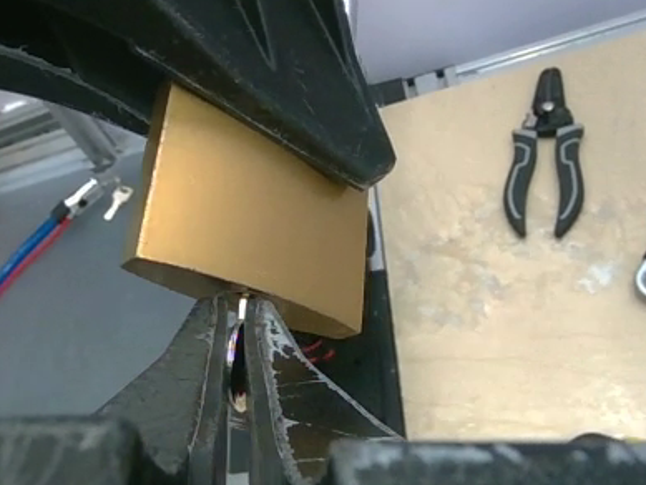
**Question:** The spot at (165, 298) closer than 270 millimeters to the lens?
**Answer:** No

**Question:** How far back is the spot at (93, 364) relative to the spot at (234, 158), as seen by the camera? Tell me briefly.
**Answer:** 471 millimeters behind.

**Question:** What is the distance between the camera and the spot at (57, 351)? Tell me briefly.
**Answer:** About 646 millimeters from the camera.

**Question:** which is deeper the spot at (113, 12) or the spot at (563, 103)
Tell me briefly.
**Answer:** The spot at (563, 103) is further away.

**Question:** How far away does the spot at (190, 274) sit from the point where this was shot? Tell me briefly.
**Answer:** Its depth is about 144 millimeters.

**Question:** how far is the spot at (190, 274) from the spot at (563, 103) in real life
Tell me briefly.
**Answer:** About 539 millimeters apart.

**Question:** What's the length of the vector from the spot at (57, 351) to the spot at (113, 12)? Tell me briefly.
**Answer:** It comes to 571 millimeters.

